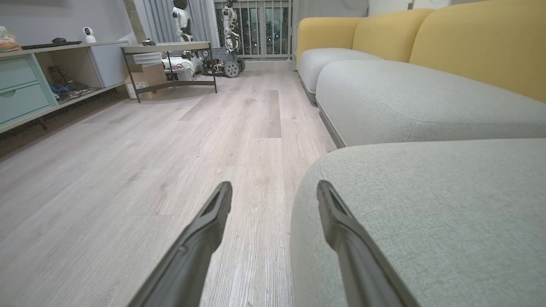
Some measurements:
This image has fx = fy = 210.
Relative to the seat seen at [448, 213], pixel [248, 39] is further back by 11 feet.
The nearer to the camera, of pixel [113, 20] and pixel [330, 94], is pixel [330, 94].
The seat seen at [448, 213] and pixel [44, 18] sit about 9 feet from each other.
